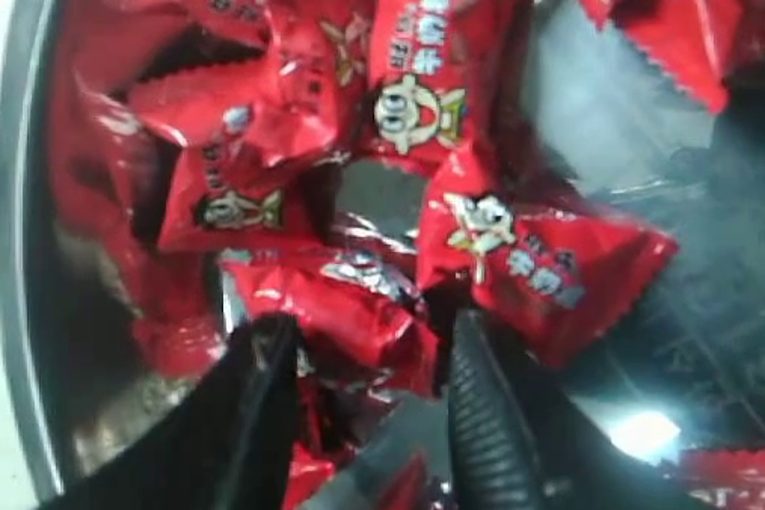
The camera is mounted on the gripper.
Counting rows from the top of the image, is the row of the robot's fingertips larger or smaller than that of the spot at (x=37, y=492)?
Smaller.
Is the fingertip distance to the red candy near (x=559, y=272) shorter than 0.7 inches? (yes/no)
No.
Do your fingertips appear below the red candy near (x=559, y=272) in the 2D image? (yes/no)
Yes.
